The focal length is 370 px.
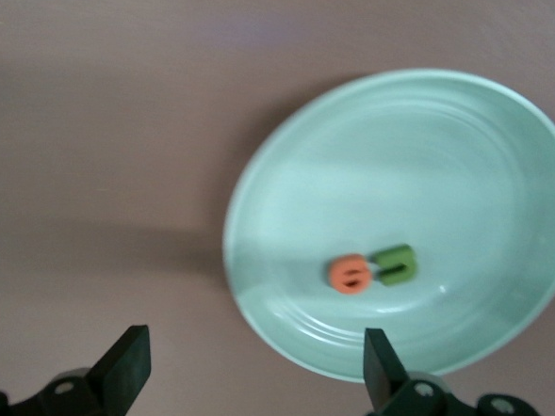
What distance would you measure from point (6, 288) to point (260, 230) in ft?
0.579

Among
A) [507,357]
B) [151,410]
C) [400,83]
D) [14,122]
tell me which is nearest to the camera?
[400,83]

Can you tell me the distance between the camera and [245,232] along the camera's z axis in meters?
0.209

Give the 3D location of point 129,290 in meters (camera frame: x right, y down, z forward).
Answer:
(-0.098, 0.055, 0.243)

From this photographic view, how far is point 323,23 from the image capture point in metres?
0.181

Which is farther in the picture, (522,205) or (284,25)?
(522,205)

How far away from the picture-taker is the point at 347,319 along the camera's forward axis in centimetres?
24.7

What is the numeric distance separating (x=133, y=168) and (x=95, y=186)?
0.026 m

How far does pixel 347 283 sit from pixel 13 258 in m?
0.214

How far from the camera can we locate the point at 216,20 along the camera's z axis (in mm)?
181

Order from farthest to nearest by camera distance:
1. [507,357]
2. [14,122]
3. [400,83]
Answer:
[507,357] → [14,122] → [400,83]

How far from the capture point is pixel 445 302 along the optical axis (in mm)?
242

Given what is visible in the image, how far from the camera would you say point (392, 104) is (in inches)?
7.37

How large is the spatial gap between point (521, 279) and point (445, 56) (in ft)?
0.470

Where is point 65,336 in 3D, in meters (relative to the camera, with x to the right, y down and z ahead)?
(-0.149, 0.091, 0.258)

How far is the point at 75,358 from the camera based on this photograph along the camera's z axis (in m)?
0.266

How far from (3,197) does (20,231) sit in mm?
23

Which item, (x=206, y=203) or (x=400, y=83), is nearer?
(x=400, y=83)

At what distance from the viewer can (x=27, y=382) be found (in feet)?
0.902

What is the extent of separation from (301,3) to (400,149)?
92 mm

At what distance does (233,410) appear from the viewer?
286mm

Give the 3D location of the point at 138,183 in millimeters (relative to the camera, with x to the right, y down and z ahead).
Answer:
(-81, -15, 214)

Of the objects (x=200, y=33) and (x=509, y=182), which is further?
(x=509, y=182)
